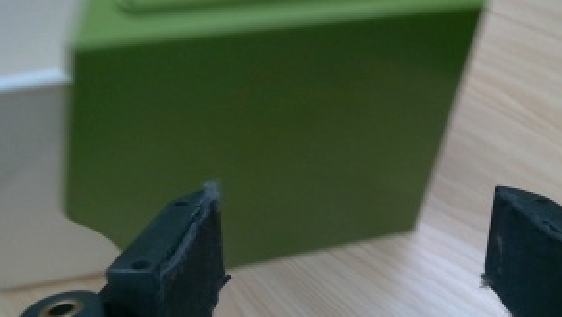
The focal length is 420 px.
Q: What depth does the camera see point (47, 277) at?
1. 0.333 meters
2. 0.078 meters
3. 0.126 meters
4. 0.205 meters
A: 4
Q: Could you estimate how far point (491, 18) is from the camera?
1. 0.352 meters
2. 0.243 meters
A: 1
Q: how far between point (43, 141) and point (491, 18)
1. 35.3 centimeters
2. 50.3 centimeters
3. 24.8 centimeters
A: 1
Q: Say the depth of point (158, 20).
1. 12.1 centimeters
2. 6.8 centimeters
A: 1
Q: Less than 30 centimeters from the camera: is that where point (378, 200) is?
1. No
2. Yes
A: 2
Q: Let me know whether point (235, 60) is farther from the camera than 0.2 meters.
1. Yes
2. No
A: 2
